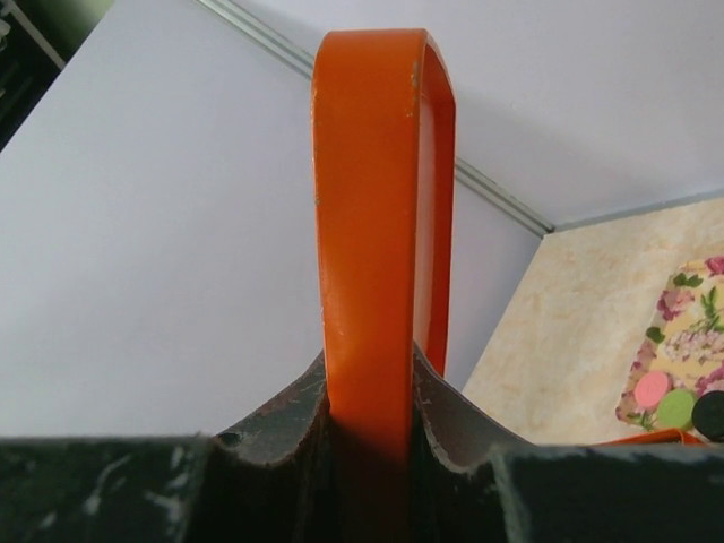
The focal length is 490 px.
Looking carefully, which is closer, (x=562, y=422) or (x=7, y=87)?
(x=562, y=422)

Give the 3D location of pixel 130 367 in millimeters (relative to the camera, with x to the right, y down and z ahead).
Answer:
(-405, 168, 877)

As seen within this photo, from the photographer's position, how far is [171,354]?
890 millimetres

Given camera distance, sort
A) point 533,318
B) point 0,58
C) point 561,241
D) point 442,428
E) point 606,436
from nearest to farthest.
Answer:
point 442,428 < point 606,436 < point 533,318 < point 561,241 < point 0,58

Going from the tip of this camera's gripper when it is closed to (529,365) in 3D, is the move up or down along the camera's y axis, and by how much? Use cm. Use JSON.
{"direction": "down", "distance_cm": 13.2}

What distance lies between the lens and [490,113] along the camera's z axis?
775 mm

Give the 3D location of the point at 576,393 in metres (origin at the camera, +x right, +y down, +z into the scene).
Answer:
(0.289, 0.164, 0.642)

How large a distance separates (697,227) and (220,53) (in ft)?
2.765

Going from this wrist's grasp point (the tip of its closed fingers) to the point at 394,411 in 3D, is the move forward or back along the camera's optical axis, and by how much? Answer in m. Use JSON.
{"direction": "back", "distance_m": 0.056}

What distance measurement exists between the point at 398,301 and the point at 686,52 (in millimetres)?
549

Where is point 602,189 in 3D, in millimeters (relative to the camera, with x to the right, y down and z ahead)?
(390, -133, 771)

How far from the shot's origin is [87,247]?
87.4cm

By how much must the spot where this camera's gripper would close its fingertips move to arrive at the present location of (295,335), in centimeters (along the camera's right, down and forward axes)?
(-12.7, 9.9, 77.9)

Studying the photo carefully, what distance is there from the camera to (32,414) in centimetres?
84.8

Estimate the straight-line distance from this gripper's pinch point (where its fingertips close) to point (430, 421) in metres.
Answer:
0.066

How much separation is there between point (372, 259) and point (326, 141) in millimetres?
21

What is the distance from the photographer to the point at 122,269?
0.882m

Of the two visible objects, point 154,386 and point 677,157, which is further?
point 154,386

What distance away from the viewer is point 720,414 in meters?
0.427

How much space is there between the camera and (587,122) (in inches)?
25.62

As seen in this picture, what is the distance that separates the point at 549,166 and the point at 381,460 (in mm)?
806

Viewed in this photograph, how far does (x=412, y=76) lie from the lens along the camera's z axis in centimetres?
7.9

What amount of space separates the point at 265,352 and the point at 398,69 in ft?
2.879

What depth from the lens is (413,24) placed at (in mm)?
689

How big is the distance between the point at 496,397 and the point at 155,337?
23.84 inches

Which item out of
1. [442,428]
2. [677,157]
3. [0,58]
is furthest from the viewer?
[0,58]

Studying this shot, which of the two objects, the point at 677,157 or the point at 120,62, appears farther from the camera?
the point at 120,62
